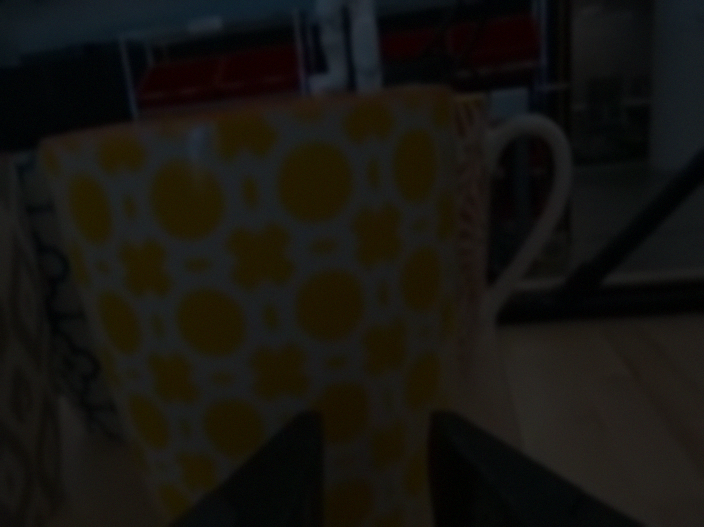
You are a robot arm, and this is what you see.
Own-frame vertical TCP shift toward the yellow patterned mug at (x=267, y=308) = up
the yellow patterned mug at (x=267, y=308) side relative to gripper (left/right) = left
